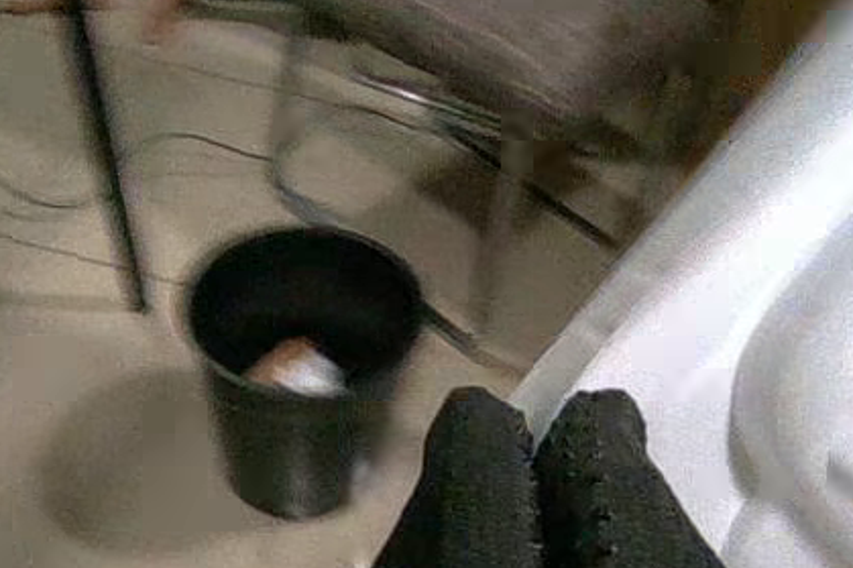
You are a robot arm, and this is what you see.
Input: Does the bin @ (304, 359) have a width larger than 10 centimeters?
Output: yes
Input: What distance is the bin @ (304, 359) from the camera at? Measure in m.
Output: 0.979 meters
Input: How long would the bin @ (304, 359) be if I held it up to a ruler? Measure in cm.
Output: 31.8 centimeters
